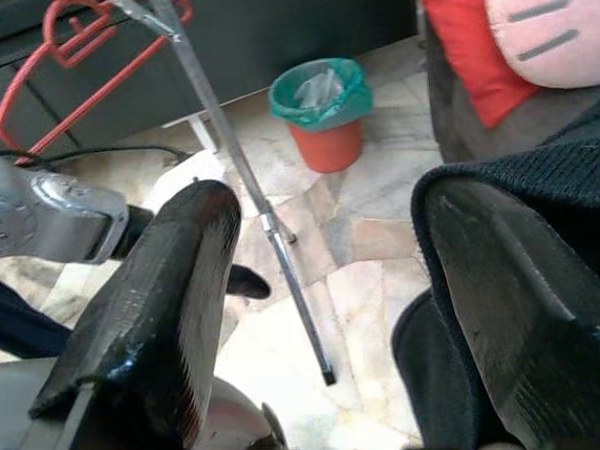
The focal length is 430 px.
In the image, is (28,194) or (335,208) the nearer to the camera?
(28,194)

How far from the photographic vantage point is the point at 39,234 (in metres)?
0.290

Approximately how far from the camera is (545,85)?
51.6 centimetres

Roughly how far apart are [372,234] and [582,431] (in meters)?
0.952

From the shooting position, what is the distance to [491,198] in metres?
0.075

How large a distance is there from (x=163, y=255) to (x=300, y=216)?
1048 mm

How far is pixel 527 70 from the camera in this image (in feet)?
1.658

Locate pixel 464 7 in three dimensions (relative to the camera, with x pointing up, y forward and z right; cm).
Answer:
(29.1, 56.0, 22.0)

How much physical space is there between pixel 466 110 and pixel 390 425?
57.7 cm

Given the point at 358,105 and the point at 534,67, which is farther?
the point at 358,105

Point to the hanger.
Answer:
(56,57)

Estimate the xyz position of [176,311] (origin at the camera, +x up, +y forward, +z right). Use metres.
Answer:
(-0.012, 0.060, -0.017)

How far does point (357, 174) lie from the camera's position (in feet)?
3.656

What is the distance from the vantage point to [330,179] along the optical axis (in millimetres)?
1144

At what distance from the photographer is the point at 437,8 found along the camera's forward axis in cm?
58.1

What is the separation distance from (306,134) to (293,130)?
0.130 feet

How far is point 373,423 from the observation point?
0.806m

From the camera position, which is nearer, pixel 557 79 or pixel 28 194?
pixel 28 194
